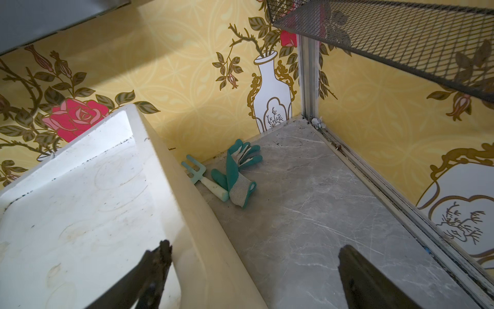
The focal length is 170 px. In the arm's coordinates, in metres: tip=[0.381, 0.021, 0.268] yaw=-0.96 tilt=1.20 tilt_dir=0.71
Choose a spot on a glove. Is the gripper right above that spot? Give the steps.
Glove: at (235, 171)
Spot straight below the gripper: (291, 298)
Offset right in the picture ≈ -0.104 m
Offset up in the picture ≈ 0.235 m
Picture right, in the arm's axes = (cos(yaw), sin(yaw)) = (cos(-0.96), sin(-0.96)) = (0.574, -0.819)
Picture up, in the arm's axes = (-sin(yaw), cos(yaw)) = (0.819, 0.574)
Move = offset right × picture right + offset up × picture up = -0.104 × (0.574, -0.819) + 0.235 × (0.819, 0.574) = (0.133, 0.220) m
Target = tip + move = (0.381, 0.021) + (0.133, 0.220) = (0.514, 0.241) m
Length of the move = √(0.133² + 0.220²) = 0.257 m
Lined up (within 0.02 m)? 0.257 ≥ 0.02, so no
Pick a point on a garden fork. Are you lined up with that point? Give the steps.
Garden fork: at (206, 179)
Spot straight below the gripper: (291, 298)
Offset right in the picture ≈ -0.193 m
Offset up in the picture ≈ 0.238 m
Picture right, in the arm's axes = (cos(yaw), sin(yaw)) = (cos(-0.96), sin(-0.96)) = (0.574, -0.819)
Picture up, in the arm's axes = (-sin(yaw), cos(yaw)) = (0.819, 0.574)
Move = offset right × picture right + offset up × picture up = -0.193 × (0.574, -0.819) + 0.238 × (0.819, 0.574) = (0.084, 0.295) m
Target = tip + move = (0.381, 0.021) + (0.084, 0.295) = (0.465, 0.316) m
Length of the move = √(0.084² + 0.295²) = 0.307 m
Lined up (within 0.02 m)? 0.307 ≥ 0.02, so no
